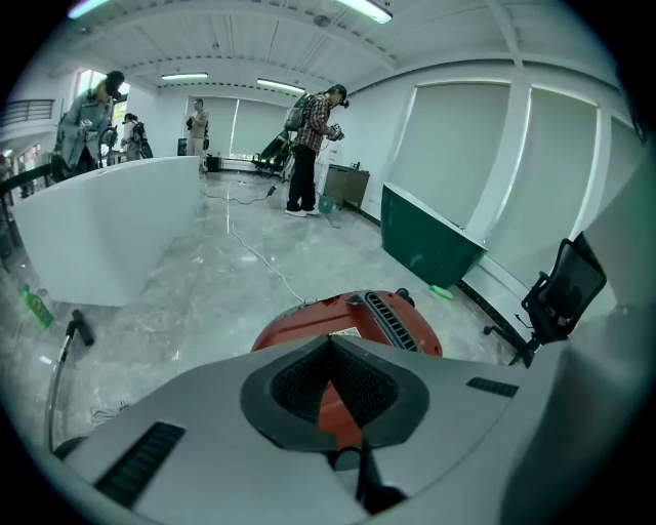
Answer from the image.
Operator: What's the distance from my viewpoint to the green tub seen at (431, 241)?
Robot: The green tub seen at (431, 241) sits about 1.20 m away.
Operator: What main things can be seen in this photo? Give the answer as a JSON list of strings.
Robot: ["people", "white bathtub", "dark green bathtub", "red machine", "black office chair", "green bottle", "hose", "white cable", "cabinet", "window blinds", "ceiling lights"]
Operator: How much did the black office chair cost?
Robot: The photo doesn't show what the chair cost, so I can't tell.
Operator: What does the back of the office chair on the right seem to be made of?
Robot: It seems to be made of black mesh with a plastic frame.
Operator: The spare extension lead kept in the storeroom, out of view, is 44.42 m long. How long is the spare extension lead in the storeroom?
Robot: 44.42 m
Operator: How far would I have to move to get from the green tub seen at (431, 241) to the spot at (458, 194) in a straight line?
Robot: Close to 1.05 m.
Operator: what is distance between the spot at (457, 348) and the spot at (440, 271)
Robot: About 0.68 m apart.
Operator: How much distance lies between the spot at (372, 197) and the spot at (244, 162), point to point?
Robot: Around 4.46 m, point to point.
